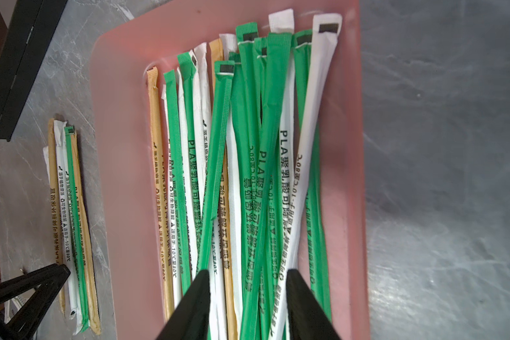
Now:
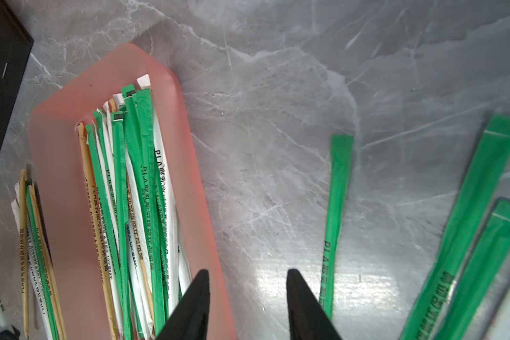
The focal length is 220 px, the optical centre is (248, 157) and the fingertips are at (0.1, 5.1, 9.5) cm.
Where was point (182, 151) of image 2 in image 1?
[338, 142]
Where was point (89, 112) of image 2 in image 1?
[170, 54]
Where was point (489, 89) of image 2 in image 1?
out of view
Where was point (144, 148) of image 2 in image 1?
[267, 124]
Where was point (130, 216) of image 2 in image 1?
[220, 211]
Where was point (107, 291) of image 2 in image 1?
[168, 290]
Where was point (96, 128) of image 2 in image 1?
[181, 79]
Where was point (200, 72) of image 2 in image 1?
[389, 20]
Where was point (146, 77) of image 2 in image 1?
[287, 14]
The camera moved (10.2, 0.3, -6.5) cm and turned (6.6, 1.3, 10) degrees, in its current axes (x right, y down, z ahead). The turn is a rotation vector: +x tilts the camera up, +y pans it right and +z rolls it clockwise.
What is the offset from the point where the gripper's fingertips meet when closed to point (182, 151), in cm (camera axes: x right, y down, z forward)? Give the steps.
Match in image 1: (338, 142)
Lens distortion: small
Corrected for the turn = (338, 142) rotated by (-6.6, -1.3, -10) degrees = (330, 153)
Shift in x = 330 - 182 = 148 px
Pixels from centre = 330 - 248 = 82 px
Depth = (focal length · move right - pixels from centre · move ahead) / shift = (220 · 10.2 - 82 · (-6.5)) / 148 = (2244 - (-533)) / 148 = 2777 / 148 = 18.8 cm
Right of the camera = (x - centre x) · depth / focal length = (182 - 248) · 18.8 / 220 = -5.6 cm
Down from the camera = (y - centre y) · depth / focal length = (151 - 157) · 18.8 / 220 = -0.5 cm
Offset = (right, down, depth) - fingertips = (-5.6, -0.5, 18.8) - (0.1, 5.1, 9.5) = (-5.7, -5.6, 9.3) cm
Between the fingers? no
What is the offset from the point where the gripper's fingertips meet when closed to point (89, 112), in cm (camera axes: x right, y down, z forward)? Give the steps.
Match in image 1: (170, 54)
Lens distortion: small
Corrected for the turn = (170, 54) rotated by (-6.6, -1.3, -10) degrees = (154, 97)
Shift in x = 154 - 89 = 65 px
Pixels from centre = 154 - 248 = -94 px
Depth = (focal length · move right - pixels from centre · move ahead) / shift = (220 · 10.2 - (-94) · (-6.5)) / 65 = (2244 - 611) / 65 = 1633 / 65 = 25.1 cm
Right of the camera ≈ -18.2 cm
Down from the camera ≈ -4.8 cm
Offset = (right, down, depth) - fingertips = (-18.2, -4.8, 25.1) - (0.1, 5.1, 9.5) = (-18.3, -9.9, 15.6) cm
Between the fingers? no
